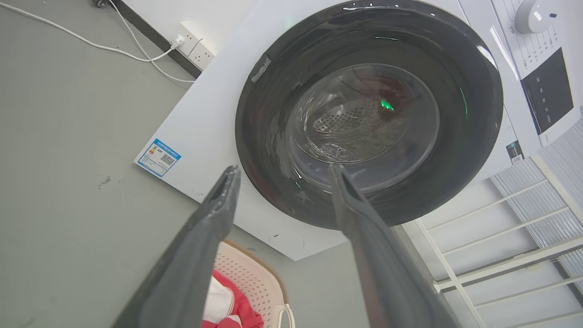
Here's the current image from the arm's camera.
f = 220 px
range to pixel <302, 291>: 30.7 inches
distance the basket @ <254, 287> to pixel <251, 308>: 1.9 inches
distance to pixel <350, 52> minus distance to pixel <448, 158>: -3.1 inches
